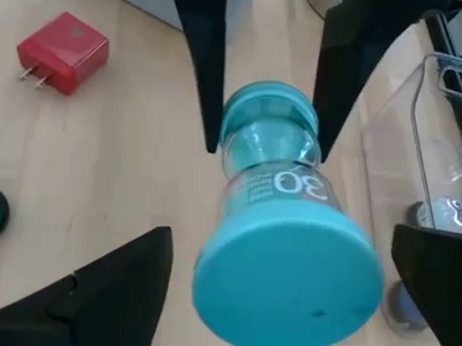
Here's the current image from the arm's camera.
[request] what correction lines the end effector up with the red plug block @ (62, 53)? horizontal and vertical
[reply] 16.2 cm to the left and 4.6 cm up
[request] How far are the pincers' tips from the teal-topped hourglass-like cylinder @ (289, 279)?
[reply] Around 3.1 cm
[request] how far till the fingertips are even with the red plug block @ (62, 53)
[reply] Around 21.8 cm
